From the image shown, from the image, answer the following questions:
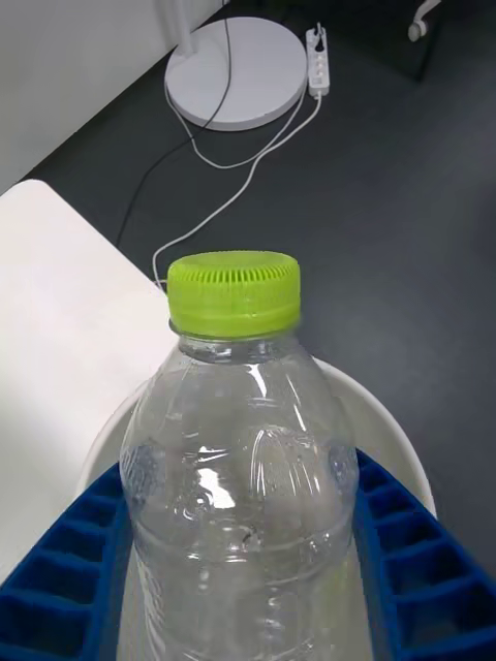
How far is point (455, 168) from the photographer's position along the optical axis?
4.589 feet

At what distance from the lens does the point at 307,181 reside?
4.715ft

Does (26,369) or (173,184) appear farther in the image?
(173,184)

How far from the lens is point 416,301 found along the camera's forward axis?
1.262 m

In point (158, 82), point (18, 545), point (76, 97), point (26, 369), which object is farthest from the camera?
point (158, 82)

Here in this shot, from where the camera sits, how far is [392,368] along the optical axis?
1205 mm

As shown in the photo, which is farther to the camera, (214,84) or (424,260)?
(214,84)

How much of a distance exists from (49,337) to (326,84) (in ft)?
4.894

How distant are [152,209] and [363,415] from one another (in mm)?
1374

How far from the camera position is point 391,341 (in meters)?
1.229

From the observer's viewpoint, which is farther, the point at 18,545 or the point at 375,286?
the point at 375,286

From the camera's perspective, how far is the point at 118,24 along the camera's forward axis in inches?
56.91

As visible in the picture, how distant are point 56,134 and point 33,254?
4.129 ft

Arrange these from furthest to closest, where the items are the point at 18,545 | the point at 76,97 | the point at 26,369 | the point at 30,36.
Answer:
the point at 76,97 > the point at 30,36 > the point at 26,369 > the point at 18,545

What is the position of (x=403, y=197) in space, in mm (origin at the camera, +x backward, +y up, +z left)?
(-1381, 465, -546)

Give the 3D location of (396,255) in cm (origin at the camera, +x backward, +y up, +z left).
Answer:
(-131.5, 25.4, -49.5)

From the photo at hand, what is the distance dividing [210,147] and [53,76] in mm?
584

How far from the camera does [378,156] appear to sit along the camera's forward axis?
1.445 m

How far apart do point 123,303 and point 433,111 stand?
150.4 centimetres

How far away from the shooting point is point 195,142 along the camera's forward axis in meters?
1.545

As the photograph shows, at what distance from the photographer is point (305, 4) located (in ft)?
5.687

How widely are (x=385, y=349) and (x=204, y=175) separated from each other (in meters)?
0.895

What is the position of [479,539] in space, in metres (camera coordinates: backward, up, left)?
(-1.044, -0.536, -0.614)
